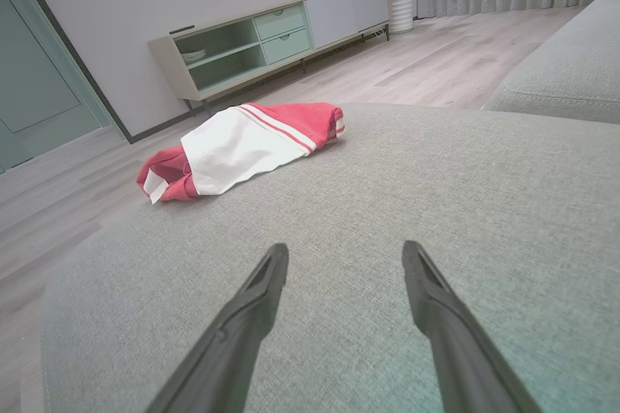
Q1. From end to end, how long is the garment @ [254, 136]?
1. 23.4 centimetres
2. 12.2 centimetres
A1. 1

